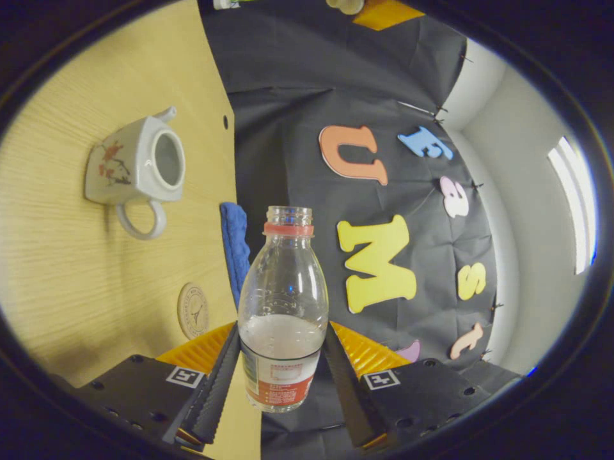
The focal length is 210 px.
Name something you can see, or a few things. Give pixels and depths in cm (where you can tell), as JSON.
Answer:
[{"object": "lidless teapot", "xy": [137, 167]}, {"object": "coaster", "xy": [193, 310]}, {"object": "blue cloth", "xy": [235, 246]}, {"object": "bottle", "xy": [283, 319], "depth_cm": 10.5}]

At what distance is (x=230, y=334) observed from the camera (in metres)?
0.110

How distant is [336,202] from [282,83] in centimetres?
77.9

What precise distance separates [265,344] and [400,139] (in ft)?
4.045

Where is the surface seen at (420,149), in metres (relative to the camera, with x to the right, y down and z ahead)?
(0.687, -0.542, 0.997)

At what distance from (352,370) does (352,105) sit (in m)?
1.267

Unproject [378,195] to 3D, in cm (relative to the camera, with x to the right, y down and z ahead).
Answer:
(30.8, -16.7, 82.5)

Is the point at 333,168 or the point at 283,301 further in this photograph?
the point at 333,168

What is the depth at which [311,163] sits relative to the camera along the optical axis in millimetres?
796

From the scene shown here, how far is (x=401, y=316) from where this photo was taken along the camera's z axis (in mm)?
677

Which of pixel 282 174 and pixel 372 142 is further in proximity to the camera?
pixel 372 142

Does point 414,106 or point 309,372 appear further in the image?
point 414,106

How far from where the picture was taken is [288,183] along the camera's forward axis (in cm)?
75.1

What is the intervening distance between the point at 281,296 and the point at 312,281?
2.1 centimetres

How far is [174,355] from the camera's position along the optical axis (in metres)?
0.073

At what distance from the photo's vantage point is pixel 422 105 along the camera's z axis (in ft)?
3.602

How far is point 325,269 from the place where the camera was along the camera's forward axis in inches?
27.24

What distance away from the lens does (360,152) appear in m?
0.871
